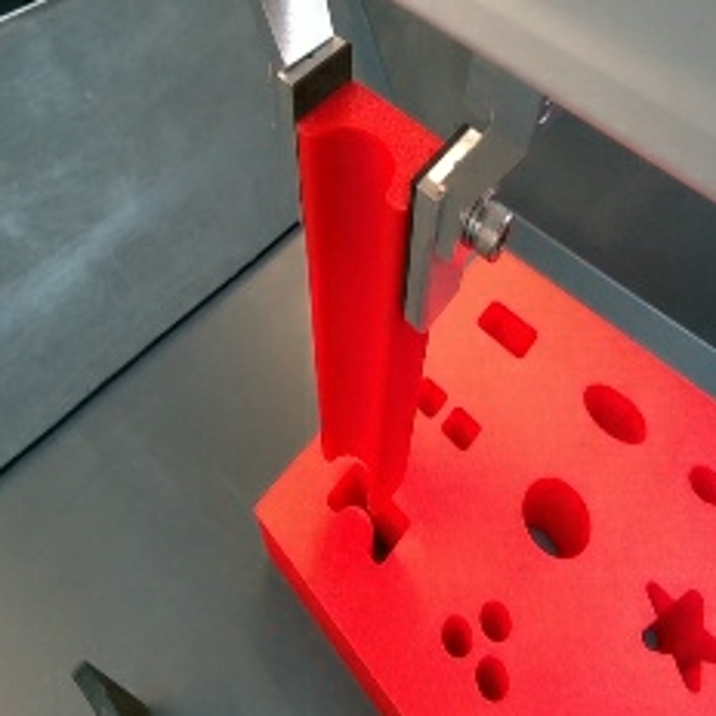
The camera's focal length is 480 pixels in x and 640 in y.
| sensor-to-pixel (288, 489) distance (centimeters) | 26.9 |
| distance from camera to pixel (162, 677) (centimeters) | 27.0 |
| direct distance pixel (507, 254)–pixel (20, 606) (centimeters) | 36.4 |
